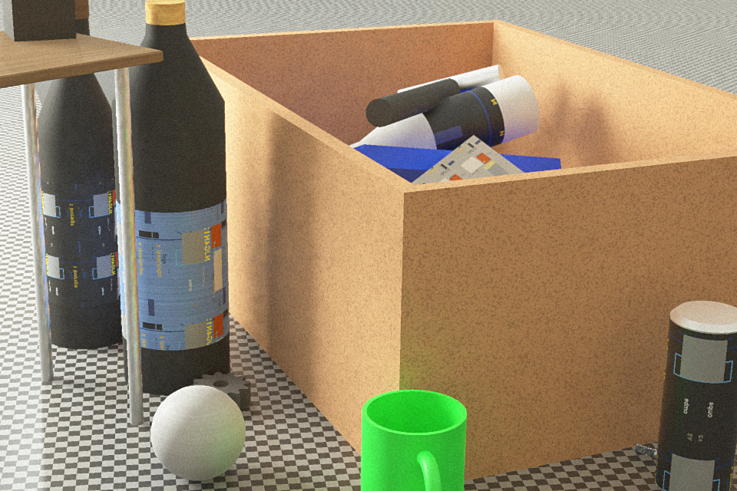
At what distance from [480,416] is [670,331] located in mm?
145

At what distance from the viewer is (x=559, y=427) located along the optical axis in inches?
38.76

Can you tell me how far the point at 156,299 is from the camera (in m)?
1.066

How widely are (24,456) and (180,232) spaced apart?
0.205 meters

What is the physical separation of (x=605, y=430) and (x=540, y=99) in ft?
1.773

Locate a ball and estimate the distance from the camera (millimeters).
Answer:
[198,433], 924 millimeters

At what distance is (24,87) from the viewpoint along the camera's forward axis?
1.037 meters

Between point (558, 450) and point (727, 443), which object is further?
point (558, 450)

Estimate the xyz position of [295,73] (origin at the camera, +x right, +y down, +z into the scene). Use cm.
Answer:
(-7.9, -18.5, 145.1)

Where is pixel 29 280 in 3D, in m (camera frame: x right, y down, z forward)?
(-0.337, 0.035, 1.343)

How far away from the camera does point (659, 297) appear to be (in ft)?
3.234

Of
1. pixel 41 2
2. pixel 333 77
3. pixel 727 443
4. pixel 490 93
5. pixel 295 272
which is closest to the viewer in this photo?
pixel 727 443

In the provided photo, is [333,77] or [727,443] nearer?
[727,443]

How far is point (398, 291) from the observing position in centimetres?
90.1

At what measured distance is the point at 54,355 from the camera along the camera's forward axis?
3.827 feet

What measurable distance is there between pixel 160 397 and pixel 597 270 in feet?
1.217

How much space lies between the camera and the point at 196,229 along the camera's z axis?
41.51 inches

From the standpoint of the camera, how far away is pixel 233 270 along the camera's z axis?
1.240 meters

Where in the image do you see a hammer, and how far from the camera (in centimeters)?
[427,96], 126.6 centimeters
